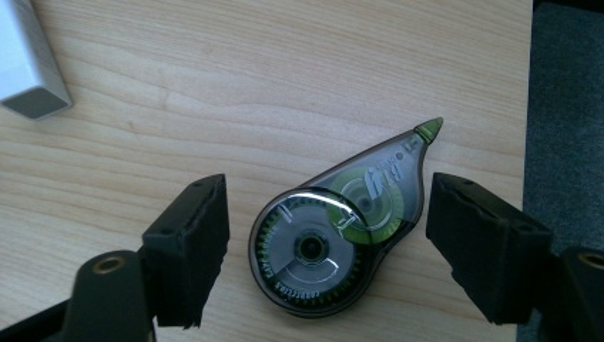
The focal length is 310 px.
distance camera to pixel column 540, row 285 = 0.067 metres
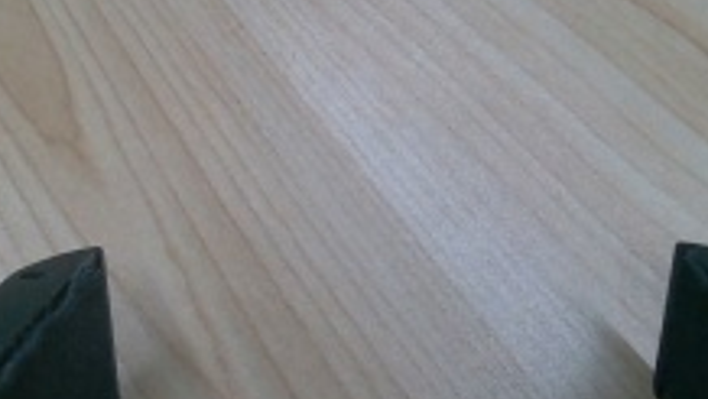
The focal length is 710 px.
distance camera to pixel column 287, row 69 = 0.128 metres
